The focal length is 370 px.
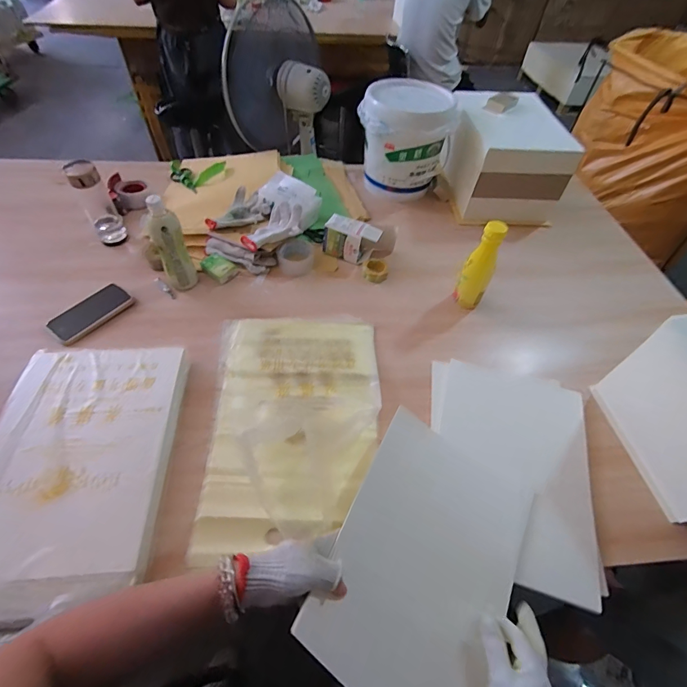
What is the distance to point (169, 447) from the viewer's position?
625 millimetres

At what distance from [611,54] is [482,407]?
5.456 ft

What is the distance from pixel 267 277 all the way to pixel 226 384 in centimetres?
29.7

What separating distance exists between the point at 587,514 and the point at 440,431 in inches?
10.12

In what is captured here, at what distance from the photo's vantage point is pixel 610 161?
5.260 feet

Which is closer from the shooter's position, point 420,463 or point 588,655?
point 420,463

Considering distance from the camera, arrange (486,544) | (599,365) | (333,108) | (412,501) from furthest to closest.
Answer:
(333,108), (599,365), (412,501), (486,544)

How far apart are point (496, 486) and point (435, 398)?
0.603 ft

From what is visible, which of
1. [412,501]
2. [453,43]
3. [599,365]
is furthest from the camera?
[453,43]

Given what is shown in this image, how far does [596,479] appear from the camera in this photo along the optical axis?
636 mm

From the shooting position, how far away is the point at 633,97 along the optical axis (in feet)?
4.840

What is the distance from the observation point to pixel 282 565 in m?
0.389

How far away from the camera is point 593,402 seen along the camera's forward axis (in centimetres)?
73.0

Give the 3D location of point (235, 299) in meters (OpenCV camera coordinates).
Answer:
(-0.248, -0.102, 0.857)

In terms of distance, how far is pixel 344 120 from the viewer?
231.3 centimetres

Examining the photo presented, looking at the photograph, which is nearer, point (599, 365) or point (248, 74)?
point (599, 365)

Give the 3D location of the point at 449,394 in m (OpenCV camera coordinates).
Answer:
(0.207, 0.100, 0.727)

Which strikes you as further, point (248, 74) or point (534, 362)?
point (248, 74)

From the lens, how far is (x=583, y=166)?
168.5 cm

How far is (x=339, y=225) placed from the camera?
0.896 m

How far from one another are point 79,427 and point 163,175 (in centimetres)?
80.5

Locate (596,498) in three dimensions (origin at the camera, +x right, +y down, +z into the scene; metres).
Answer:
(0.418, 0.257, 0.616)

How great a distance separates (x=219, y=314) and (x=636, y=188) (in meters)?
1.803
